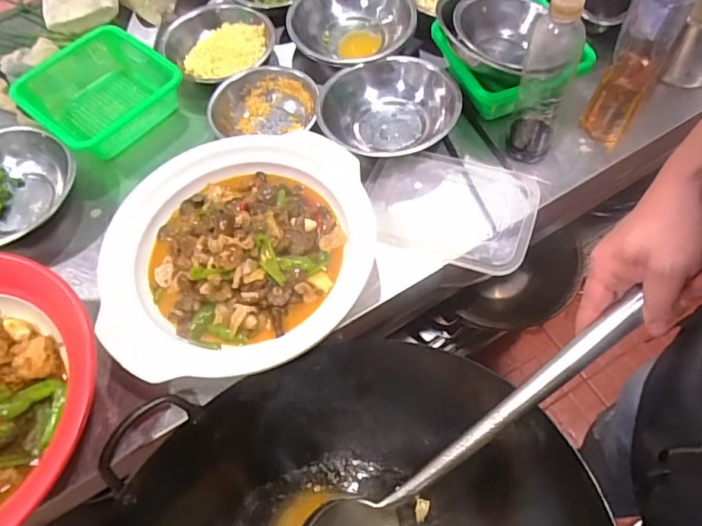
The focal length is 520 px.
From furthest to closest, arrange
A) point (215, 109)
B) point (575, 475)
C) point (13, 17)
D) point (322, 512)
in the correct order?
point (13, 17) > point (215, 109) > point (322, 512) > point (575, 475)

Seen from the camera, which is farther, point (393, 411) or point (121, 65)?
point (121, 65)

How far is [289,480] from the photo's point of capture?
1.864ft

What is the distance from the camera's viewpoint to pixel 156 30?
0.85 meters

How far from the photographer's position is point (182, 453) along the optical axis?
54.8cm

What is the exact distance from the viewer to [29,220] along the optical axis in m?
0.73

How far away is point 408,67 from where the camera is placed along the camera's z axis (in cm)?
70.4

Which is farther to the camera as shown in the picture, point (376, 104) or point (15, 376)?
point (376, 104)

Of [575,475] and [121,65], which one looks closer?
[575,475]

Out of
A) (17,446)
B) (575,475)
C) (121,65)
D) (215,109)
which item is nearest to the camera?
(575,475)

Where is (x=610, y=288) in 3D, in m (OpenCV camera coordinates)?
(0.200, 0.020, 0.384)

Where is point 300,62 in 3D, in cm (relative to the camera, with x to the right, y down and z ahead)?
(-7.0, -28.7, 73.5)

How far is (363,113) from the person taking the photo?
71.2cm

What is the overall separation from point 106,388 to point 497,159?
0.53 meters

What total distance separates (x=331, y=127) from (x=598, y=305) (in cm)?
40.7

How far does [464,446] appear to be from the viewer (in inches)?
17.18

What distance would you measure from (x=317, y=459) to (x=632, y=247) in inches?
15.17

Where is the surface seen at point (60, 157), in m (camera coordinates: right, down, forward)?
(-0.382, -0.142, 0.716)

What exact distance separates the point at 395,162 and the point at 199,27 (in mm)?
387

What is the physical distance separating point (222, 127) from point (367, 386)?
0.40m

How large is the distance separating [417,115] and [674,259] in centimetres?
42.9

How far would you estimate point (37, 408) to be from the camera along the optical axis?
552 millimetres

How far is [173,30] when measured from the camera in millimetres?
763
